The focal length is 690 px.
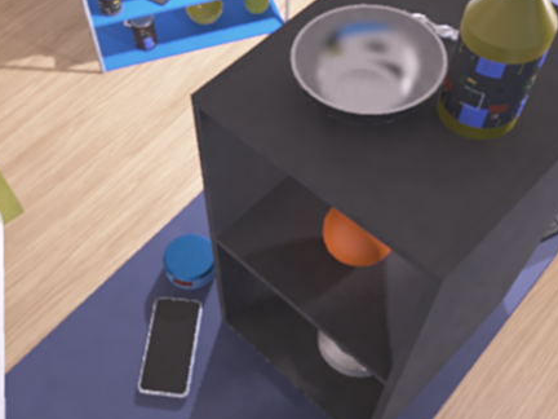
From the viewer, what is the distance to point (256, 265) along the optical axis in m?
0.808

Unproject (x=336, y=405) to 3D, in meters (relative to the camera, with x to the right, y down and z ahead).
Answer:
(0.079, 0.272, 0.962)

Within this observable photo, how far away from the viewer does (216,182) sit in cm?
74.8

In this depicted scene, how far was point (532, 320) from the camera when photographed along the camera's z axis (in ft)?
5.658

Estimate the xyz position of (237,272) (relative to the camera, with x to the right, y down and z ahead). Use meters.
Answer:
(-0.058, 0.086, 0.944)

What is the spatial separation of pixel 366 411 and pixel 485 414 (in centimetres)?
74.3

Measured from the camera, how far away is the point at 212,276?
107.0cm

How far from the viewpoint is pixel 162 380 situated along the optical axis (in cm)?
97.8

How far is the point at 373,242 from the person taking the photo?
757mm

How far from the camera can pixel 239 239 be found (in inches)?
32.60

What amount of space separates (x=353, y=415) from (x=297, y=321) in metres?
0.158

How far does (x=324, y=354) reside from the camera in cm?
99.1

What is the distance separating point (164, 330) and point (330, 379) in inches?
9.99
